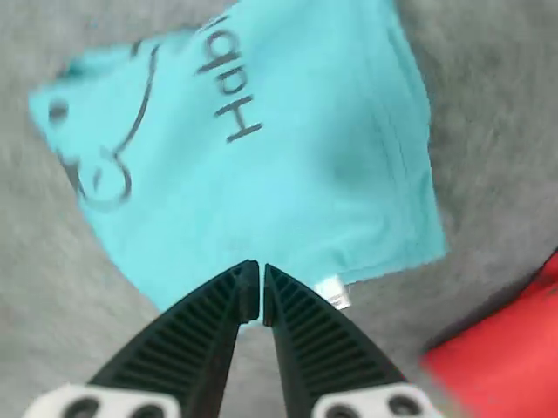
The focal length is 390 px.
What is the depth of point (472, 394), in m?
0.229
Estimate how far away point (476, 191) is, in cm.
21.5
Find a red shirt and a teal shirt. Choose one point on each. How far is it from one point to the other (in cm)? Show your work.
Red shirt: pixel (505, 356), depth ≈ 22.3 cm
Teal shirt: pixel (261, 148), depth ≈ 19.4 cm
Difference in the image plane ≈ 17.7 cm
Depth difference = 22.3 - 19.4 = 2.9 cm
Distance = √(difference in the image plane² + depth difference²) = √(17.7² + 2.9²) = 17.9 cm
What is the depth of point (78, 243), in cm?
22.1
